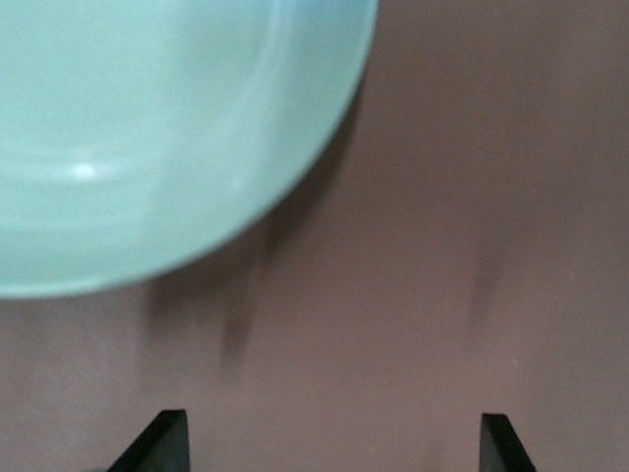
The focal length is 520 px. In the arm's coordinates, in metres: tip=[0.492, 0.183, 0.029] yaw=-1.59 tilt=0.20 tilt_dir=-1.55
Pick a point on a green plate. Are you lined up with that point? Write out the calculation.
Green plate: at (142, 115)
Spot straight below the gripper: (325, 383)
Gap right in the picture ~ -0.059 m
Gap up in the picture ~ 0.099 m
Picture right, in the arm's axes = (cos(yaw), sin(yaw)) = (cos(-1.59), sin(-1.59)) = (-0.019, -1.000)
Picture up, in the arm's axes = (-sin(yaw), cos(yaw)) = (1.000, -0.019)
Move = gap right * picture right + gap up * picture up = -0.059 * (-0.019, -1.000) + 0.099 * (1.000, -0.019) = (0.100, 0.057) m
Goal = tip + move = (0.492, 0.183) + (0.100, 0.057) = (0.592, 0.240) m
Distance to move = sqrt(0.100**2 + 0.057**2) = 0.115 m
Lined up (within 0.02 m)? 0.115 >= 0.02, so no
